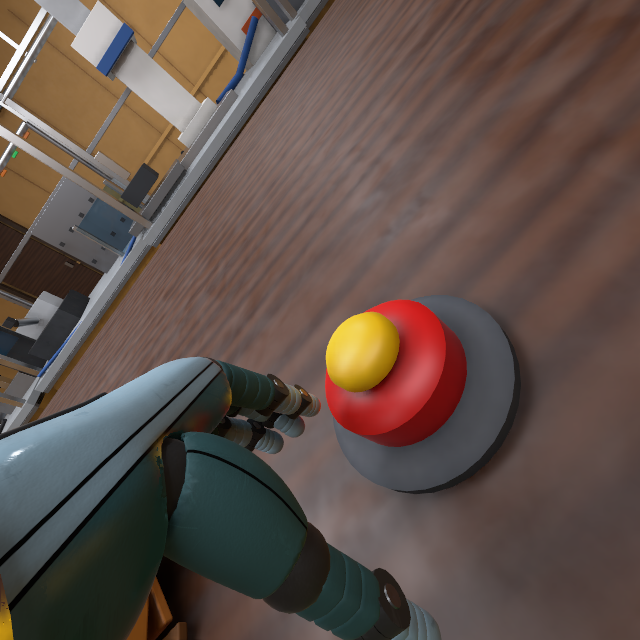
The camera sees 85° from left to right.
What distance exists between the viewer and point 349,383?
17.1 centimetres

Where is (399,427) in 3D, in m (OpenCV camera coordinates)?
(0.037, 0.051, 0.164)

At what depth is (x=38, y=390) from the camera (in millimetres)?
2298

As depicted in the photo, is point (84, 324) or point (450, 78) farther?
point (84, 324)

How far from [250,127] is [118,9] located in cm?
543.3

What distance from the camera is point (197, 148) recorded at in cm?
203.7

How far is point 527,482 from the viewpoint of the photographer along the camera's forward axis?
149 millimetres

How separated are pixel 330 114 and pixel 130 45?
1.971 m

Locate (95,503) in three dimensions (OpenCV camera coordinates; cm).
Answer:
(-3.5, 2.8, 5.4)

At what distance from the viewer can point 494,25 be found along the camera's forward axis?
1.150ft

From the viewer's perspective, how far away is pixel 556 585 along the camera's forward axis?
12.8cm

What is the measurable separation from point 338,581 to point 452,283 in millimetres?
190

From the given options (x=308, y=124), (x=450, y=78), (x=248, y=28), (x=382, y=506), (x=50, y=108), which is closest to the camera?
(x=382, y=506)

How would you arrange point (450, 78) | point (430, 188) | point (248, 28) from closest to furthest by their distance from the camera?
point (430, 188) → point (450, 78) → point (248, 28)

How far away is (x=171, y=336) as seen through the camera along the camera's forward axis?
634 millimetres

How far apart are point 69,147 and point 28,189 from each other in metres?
3.700

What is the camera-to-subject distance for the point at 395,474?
0.589 ft

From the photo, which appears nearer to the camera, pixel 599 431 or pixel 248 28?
pixel 599 431

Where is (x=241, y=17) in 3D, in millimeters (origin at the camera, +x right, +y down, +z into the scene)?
(-484, -1864, 2141)

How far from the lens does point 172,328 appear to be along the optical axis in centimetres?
65.4

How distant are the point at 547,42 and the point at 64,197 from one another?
294.2 cm

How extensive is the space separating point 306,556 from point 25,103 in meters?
6.722

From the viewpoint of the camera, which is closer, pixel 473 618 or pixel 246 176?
pixel 473 618
